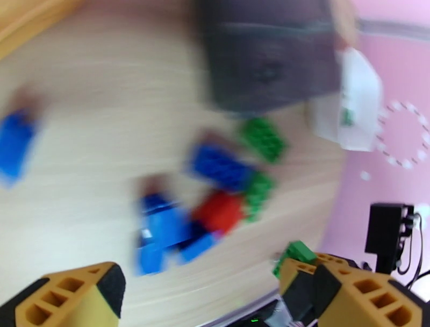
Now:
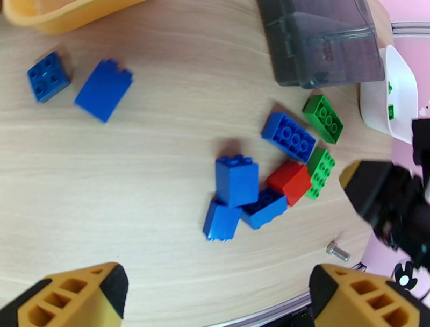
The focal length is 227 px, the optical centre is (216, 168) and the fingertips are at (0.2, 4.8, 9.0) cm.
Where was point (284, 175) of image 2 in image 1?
[214, 208]
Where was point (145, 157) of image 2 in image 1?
[62, 206]
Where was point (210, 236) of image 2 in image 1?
[141, 271]
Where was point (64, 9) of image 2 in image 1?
out of view
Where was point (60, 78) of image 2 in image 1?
out of view
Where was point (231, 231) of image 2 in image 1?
[162, 265]
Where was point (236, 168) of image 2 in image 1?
[158, 214]
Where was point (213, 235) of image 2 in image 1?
[144, 269]
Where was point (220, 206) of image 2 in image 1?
[147, 246]
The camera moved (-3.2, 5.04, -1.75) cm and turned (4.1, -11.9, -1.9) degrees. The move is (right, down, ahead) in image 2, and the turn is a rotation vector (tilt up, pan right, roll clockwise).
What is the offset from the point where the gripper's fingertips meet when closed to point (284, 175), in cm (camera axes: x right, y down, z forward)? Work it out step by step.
Match in image 1: (214, 208)
Lens distortion: small
Corrected for the turn = (214, 208) rotated by (-4.1, 11.9, 1.9) degrees = (260, 227)
Parallax in y = 227 - 175 = 52 px
Pixels from centre = 227 - 168 = 59 px
Depth = (focal length * move down - pixels from centre * move ahead) / parallax = (227 * 5.04 - 59 * (-1.75)) / 52 = (1144.08 - (-103.25)) / 52 = 1247.33 / 52 = 24.0 cm
Right of the camera ≈ 7.4 cm
Down from the camera ≈ 0.8 cm
From the fingertips = (right, down, depth) - fingertips = (7.4, 0.8, 24.0) - (0.2, 4.8, 9.0) = (7.2, -4.0, 15.0) cm
Would the fingertips close on that exact spot? no
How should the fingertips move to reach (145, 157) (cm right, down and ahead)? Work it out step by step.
Match in image 1: (62, 206)
Lens distortion: too large to triangulate
Estimated depth ≈ 19.6 cm
Right of the camera ≈ -6.4 cm
Down from the camera ≈ -1.0 cm
From the fingertips = (right, down, depth) - fingertips = (-6.4, -1.0, 19.6) - (0.2, 4.8, 9.0) = (-6.6, -5.8, 10.6) cm
Would the fingertips close on that exact spot? no
